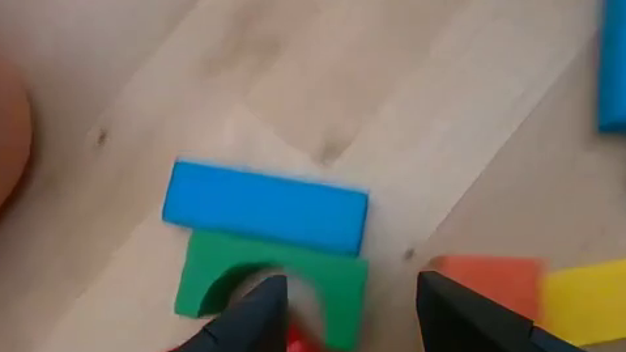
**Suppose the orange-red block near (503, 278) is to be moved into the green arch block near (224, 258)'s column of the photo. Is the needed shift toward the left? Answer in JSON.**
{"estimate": "yes"}

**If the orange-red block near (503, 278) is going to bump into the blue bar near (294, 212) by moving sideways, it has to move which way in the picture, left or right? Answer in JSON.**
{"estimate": "left"}

